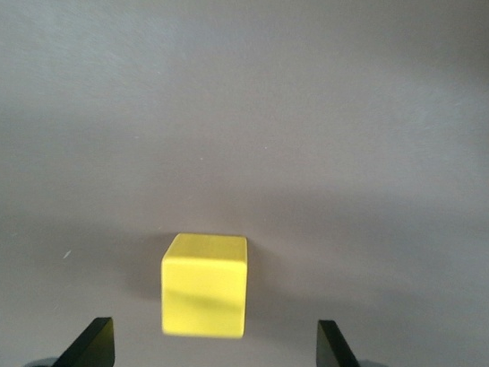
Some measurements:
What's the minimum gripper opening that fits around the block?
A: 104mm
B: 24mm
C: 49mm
C
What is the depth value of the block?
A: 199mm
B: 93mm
A
